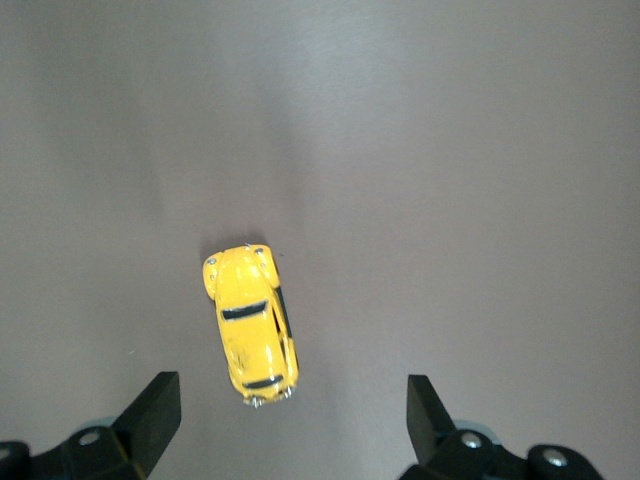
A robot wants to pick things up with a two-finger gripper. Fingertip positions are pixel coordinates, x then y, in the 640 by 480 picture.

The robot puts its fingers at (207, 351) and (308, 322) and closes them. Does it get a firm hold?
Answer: Yes

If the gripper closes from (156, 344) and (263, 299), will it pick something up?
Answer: No

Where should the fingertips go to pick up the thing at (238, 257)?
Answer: [[212, 334], [299, 312]]

